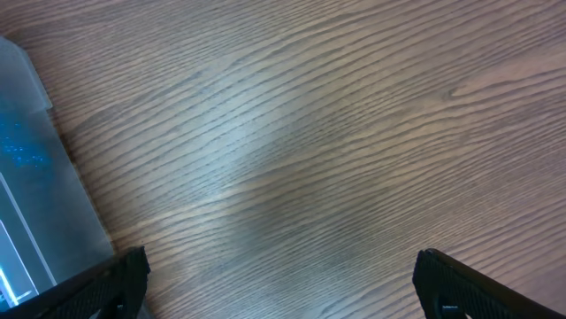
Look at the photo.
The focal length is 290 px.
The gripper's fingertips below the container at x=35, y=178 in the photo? yes
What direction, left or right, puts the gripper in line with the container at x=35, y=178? left
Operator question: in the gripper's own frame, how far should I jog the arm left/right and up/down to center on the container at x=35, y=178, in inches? left: 7.7; down: 1.5
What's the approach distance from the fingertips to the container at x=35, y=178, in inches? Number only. 5.0
